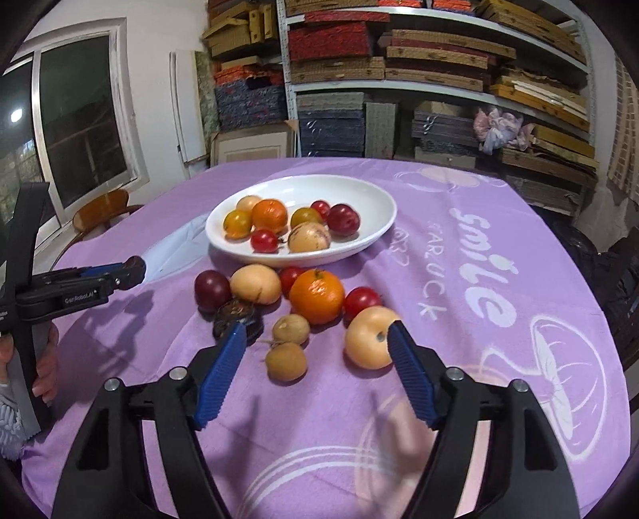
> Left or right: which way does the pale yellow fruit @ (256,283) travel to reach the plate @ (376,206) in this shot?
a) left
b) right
b
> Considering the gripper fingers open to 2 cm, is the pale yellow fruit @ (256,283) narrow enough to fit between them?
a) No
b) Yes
a
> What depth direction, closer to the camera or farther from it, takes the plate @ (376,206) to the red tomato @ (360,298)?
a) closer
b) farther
a
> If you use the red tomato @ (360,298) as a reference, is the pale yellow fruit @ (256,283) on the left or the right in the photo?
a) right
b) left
b
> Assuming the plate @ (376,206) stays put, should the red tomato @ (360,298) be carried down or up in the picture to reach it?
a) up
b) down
a
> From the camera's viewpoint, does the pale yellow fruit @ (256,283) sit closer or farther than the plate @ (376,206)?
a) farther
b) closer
b
